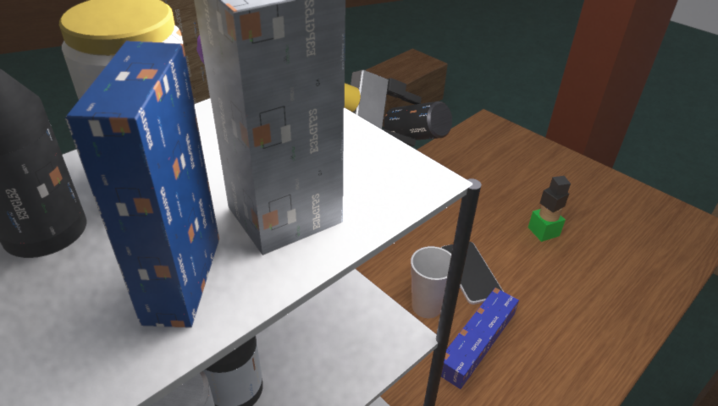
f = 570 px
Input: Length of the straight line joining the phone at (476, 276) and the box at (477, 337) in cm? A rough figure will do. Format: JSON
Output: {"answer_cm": 17}
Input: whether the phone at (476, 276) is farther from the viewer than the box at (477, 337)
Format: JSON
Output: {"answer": true}
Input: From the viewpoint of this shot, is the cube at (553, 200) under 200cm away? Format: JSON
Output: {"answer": true}
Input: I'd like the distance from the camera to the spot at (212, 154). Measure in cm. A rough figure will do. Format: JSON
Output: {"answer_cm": 55}
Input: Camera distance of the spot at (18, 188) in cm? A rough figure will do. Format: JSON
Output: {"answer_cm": 40}
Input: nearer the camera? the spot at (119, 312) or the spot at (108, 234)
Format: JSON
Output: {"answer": "spot at (108, 234)"}
